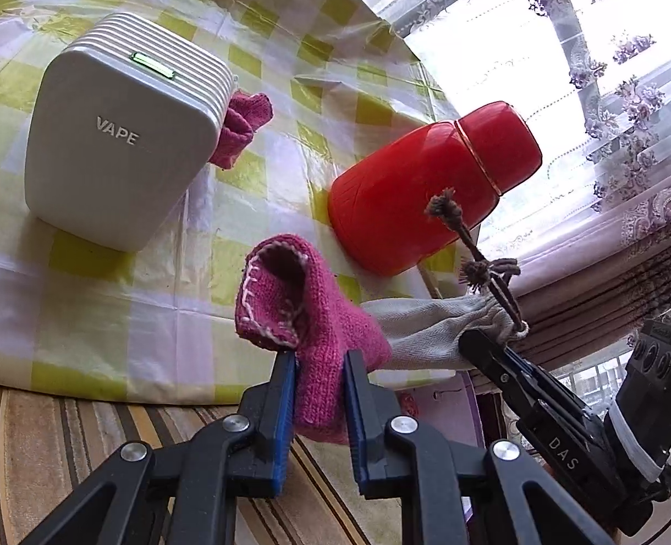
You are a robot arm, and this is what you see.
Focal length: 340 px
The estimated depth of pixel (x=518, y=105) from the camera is 72cm.
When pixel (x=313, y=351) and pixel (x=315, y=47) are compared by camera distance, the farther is pixel (x=315, y=47).
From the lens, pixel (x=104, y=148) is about 11cm away.
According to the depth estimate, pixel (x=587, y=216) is 109cm from the camera.
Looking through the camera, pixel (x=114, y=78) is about 9cm away.
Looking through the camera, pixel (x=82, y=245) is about 16cm away.
